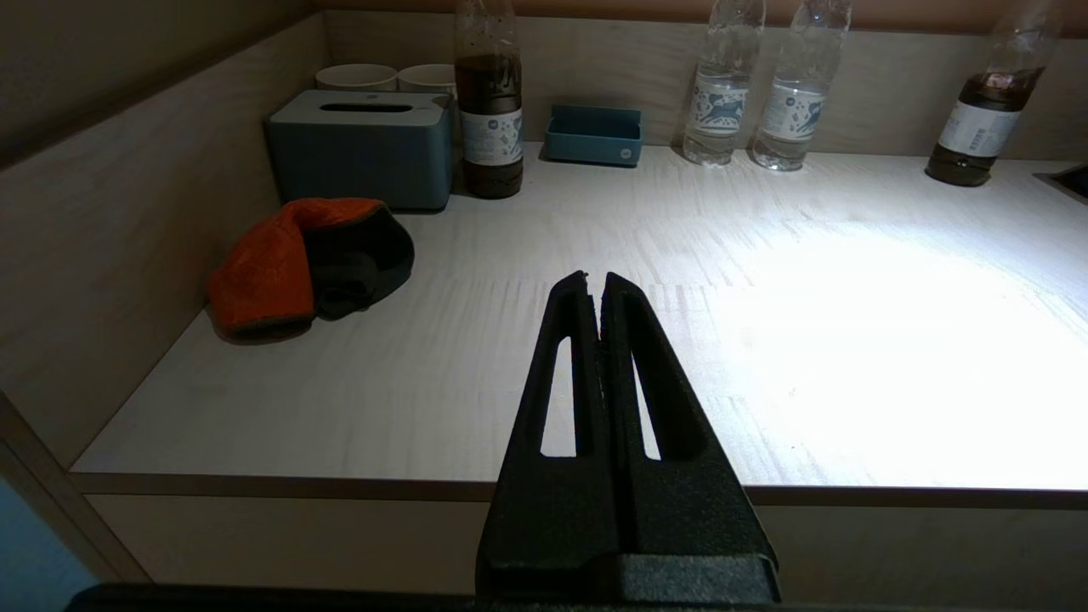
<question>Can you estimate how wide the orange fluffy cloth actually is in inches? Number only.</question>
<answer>3.5</answer>
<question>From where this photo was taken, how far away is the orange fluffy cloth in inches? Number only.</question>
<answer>16.7</answer>
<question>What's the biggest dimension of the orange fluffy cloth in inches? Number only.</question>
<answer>6.1</answer>
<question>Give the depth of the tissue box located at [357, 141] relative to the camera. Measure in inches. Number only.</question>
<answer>19.7</answer>
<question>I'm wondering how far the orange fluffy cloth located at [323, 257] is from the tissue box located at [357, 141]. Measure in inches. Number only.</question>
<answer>5.4</answer>
